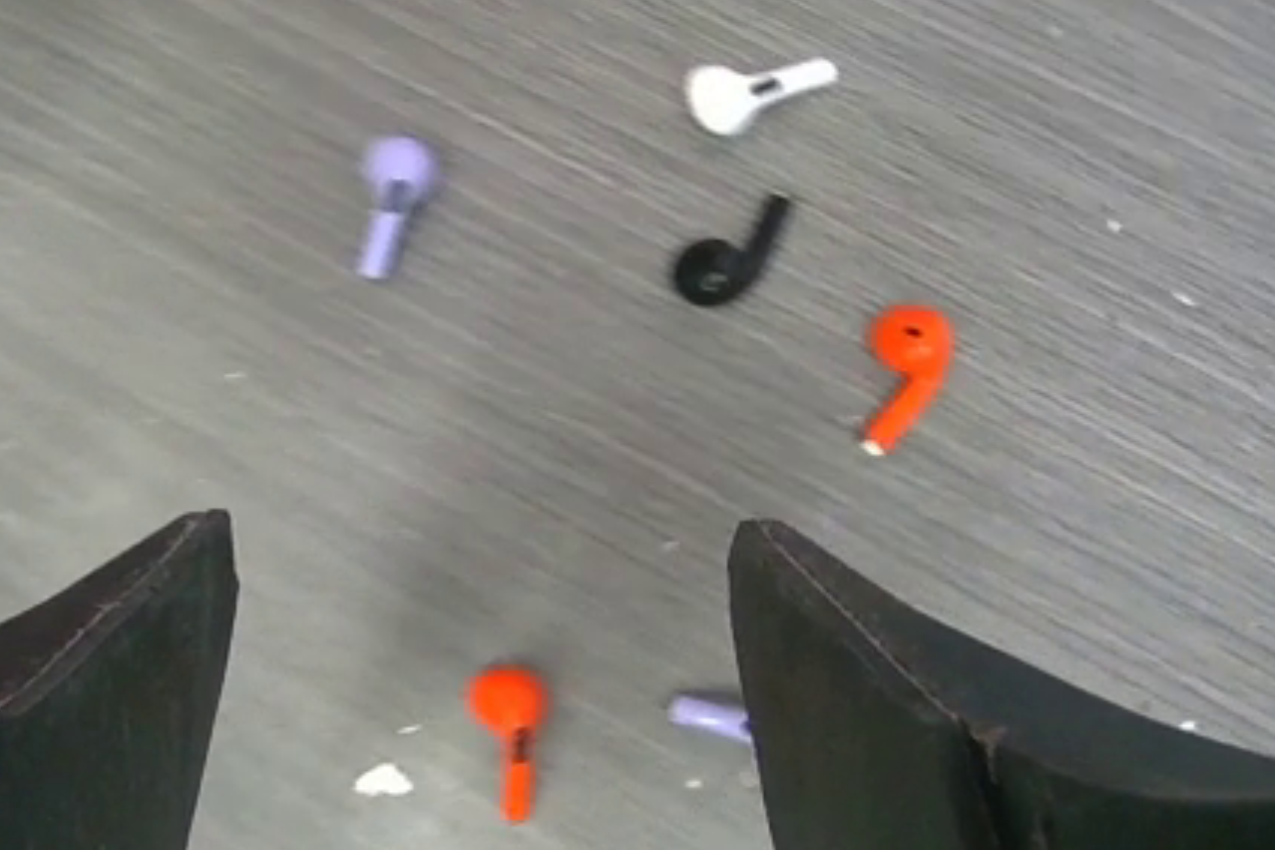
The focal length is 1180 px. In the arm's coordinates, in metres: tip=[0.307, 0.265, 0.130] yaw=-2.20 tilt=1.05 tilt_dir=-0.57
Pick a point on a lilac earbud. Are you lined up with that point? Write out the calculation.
Lilac earbud: at (402, 166)
Spot straight below the gripper: (534, 569)
Gap right in the picture ~ -0.028 m
Gap up in the picture ~ 0.088 m
Picture right, in the arm's axes = (cos(yaw), sin(yaw)) = (cos(-2.20), sin(-2.20)) = (-0.589, -0.808)
Picture up, in the arm's axes = (-sin(yaw), cos(yaw)) = (0.808, -0.589)
Move = gap right * picture right + gap up * picture up = -0.028 * (-0.589, -0.808) + 0.088 * (0.808, -0.589) = (0.088, -0.029) m
New position = tip + move = (0.307, 0.265) + (0.088, -0.029) = (0.395, 0.236) m
Length of the move = sqrt(0.088**2 + (-0.029)**2) = 0.093 m
Lined up (within 0.02 m)? 0.093 >= 0.02, so no
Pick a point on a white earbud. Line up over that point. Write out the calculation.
White earbud: at (722, 97)
Spot straight below the gripper: (534, 569)
Gap right in the picture ~ 0.042 m
Gap up in the picture ~ 0.102 m
Picture right, in the arm's axes = (cos(yaw), sin(yaw)) = (cos(-2.20), sin(-2.20)) = (-0.589, -0.808)
Picture up, in the arm's axes = (-sin(yaw), cos(yaw)) = (0.808, -0.589)
Move = gap right * picture right + gap up * picture up = 0.042 * (-0.589, -0.808) + 0.102 * (0.808, -0.589) = (0.058, -0.094) m
New position = tip + move = (0.307, 0.265) + (0.058, -0.094) = (0.365, 0.171) m
Length of the move = sqrt(0.058**2 + (-0.094)**2) = 0.110 m
Already lined up (within 0.02 m)? 0.110 >= 0.02, so no
